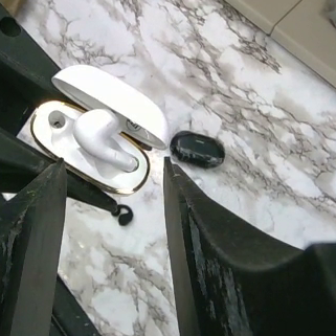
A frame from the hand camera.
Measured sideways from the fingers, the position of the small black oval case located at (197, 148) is 8.8 cm to the right.
